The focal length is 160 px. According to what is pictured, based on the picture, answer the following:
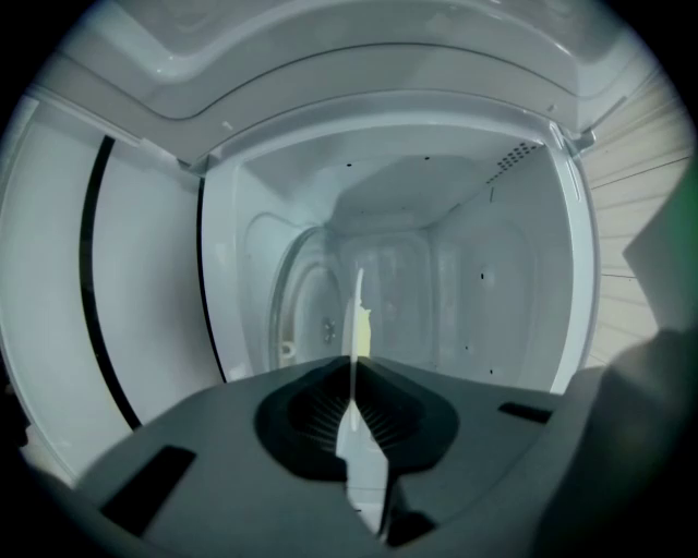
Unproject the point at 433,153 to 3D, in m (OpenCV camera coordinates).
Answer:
(0.051, -0.077, 0.081)

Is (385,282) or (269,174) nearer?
(269,174)

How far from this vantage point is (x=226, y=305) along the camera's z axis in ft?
0.228

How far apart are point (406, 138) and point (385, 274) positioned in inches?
8.50

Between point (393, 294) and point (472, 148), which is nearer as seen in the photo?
point (472, 148)

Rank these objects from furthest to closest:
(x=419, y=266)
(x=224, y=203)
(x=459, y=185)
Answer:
1. (x=419, y=266)
2. (x=459, y=185)
3. (x=224, y=203)

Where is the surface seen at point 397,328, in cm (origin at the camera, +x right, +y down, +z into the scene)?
(8.2, 9.0, 27.5)

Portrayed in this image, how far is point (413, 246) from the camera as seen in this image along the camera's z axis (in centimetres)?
25.9

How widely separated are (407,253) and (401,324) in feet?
0.402

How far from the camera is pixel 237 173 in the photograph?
0.066 meters

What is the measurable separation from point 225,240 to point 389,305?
0.254m

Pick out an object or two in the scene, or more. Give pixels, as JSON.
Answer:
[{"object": "plate", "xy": [357, 317]}]

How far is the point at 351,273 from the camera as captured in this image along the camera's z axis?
277 millimetres

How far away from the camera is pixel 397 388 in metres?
0.062

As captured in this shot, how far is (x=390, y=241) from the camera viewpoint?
264 millimetres

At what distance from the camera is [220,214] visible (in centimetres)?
6.7

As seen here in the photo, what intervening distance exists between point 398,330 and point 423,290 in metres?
0.083

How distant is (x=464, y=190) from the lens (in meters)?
0.123
